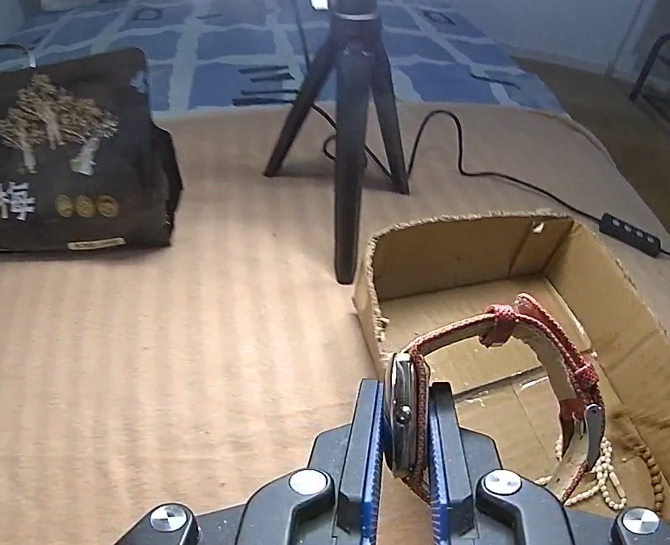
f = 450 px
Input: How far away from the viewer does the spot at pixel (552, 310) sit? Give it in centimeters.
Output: 30.1
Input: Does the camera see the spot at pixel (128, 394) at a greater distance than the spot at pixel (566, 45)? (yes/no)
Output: no
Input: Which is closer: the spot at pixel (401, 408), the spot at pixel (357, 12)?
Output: spot at pixel (401, 408)
